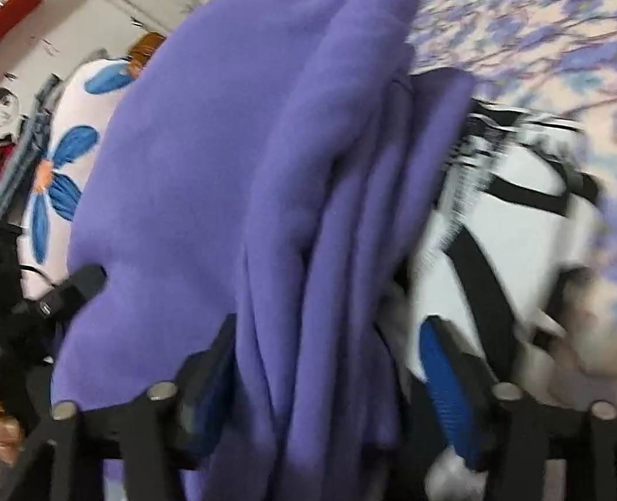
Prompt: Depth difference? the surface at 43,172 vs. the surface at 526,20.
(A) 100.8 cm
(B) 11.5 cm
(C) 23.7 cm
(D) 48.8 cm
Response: C

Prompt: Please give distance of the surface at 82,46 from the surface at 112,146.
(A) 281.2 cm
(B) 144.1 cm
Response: B

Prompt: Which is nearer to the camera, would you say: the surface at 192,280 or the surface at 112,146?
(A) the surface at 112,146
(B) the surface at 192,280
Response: B

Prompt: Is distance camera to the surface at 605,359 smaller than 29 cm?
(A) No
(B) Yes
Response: B

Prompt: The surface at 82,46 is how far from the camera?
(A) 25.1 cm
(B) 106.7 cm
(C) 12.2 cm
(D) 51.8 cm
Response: B

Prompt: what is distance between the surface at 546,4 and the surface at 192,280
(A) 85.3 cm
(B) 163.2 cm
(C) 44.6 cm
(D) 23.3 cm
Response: C

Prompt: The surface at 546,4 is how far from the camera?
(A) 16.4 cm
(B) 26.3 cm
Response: B

